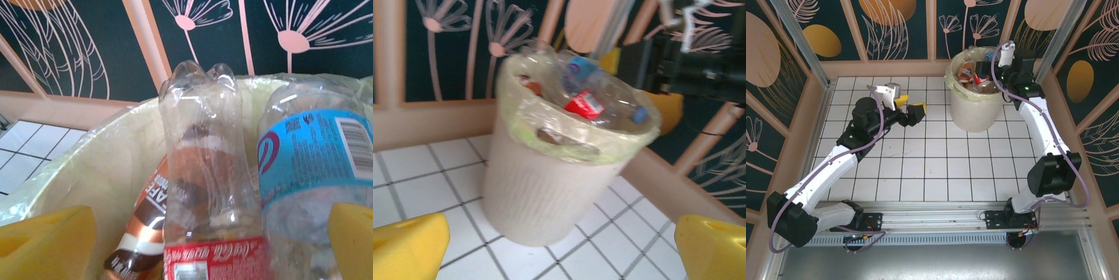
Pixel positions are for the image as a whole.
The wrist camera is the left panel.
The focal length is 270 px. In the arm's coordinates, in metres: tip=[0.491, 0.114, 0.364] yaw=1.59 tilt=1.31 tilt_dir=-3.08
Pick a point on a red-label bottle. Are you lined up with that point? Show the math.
Red-label bottle: at (202, 171)
Spot straight below the gripper: (228, 272)
Gap right in the image ≈ -0.011 m
Gap up in the image ≈ 0.053 m
Image right, in the arm's axes = (cos(yaw), sin(yaw)) = (cos(1.59), sin(1.59)) = (-0.019, 1.000)
Image up, in the arm's axes = (-sin(yaw), cos(yaw)) = (-1.000, -0.019)
Move = gap right × image right + gap up × image up = -0.011 × (-0.019, 1.000) + 0.053 × (-1.000, -0.019) = (-0.053, -0.012) m
Goal = tip + move = (0.491, 0.114) + (-0.053, -0.012) = (0.438, 0.102) m
Length of the move = √((-0.053)² + (-0.012)²) = 0.054 m
Lined up (within 0.02 m)? 0.054 ≥ 0.02, so no
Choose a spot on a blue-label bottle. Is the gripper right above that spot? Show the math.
Blue-label bottle: at (320, 158)
Spot straight below the gripper: (228, 272)
Gap right in the image ≈ 0.051 m
Gap up in the image ≈ 0.036 m
Image right, in the arm's axes = (cos(yaw), sin(yaw)) = (cos(1.59), sin(1.59)) = (-0.019, 1.000)
Image up, in the arm's axes = (-sin(yaw), cos(yaw)) = (-1.000, -0.019)
Move = gap right × image right + gap up × image up = 0.051 × (-0.019, 1.000) + 0.036 × (-1.000, -0.019) = (-0.037, 0.050) m
Goal = tip + move = (0.491, 0.114) + (-0.037, 0.050) = (0.454, 0.164) m
Length of the move = √((-0.037)² + 0.050²) = 0.062 m
Lined up (within 0.02 m)? 0.062 ≥ 0.02, so no
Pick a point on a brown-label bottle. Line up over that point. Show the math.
Brown-label bottle: at (141, 226)
Spot straight below the gripper: (228, 272)
Gap right in the image ≈ -0.069 m
Gap up in the image ≈ 0.051 m
Image right, in the arm's axes = (cos(yaw), sin(yaw)) = (cos(1.59), sin(1.59)) = (-0.019, 1.000)
Image up, in the arm's axes = (-sin(yaw), cos(yaw)) = (-1.000, -0.019)
Move = gap right × image right + gap up × image up = -0.069 × (-0.019, 1.000) + 0.051 × (-1.000, -0.019) = (-0.050, -0.070) m
Goal = tip + move = (0.491, 0.114) + (-0.050, -0.070) = (0.441, 0.044) m
Length of the move = √((-0.050)² + (-0.070)²) = 0.086 m
Lined up already (within 0.02 m)? 0.086 ≥ 0.02, so no
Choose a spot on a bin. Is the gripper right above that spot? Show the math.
Bin: at (91, 165)
Spot straight below the gripper: (228, 272)
Gap right in the image ≈ -0.100 m
Gap up in the image ≈ 0.083 m
Image right, in the arm's axes = (cos(yaw), sin(yaw)) = (cos(1.59), sin(1.59)) = (-0.019, 1.000)
Image up, in the arm's axes = (-sin(yaw), cos(yaw)) = (-1.000, -0.019)
Move = gap right × image right + gap up × image up = -0.100 × (-0.019, 1.000) + 0.083 × (-1.000, -0.019) = (-0.081, -0.102) m
Goal = tip + move = (0.491, 0.114) + (-0.081, -0.102) = (0.410, 0.012) m
Length of the move = √((-0.081)² + (-0.102)²) = 0.130 m
Lined up (within 0.02 m)? 0.130 ≥ 0.02, so no
